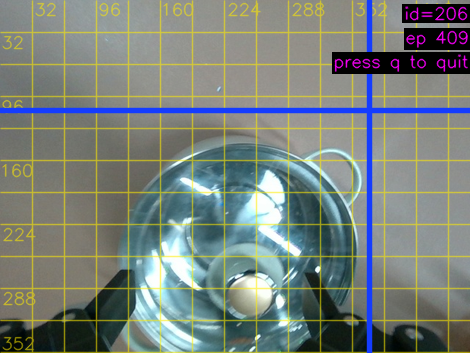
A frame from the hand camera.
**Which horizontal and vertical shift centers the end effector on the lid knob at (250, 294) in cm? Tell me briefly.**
That's 2.0 cm to the right and 3.2 cm down.

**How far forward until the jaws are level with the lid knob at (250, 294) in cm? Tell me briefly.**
5.4 cm.

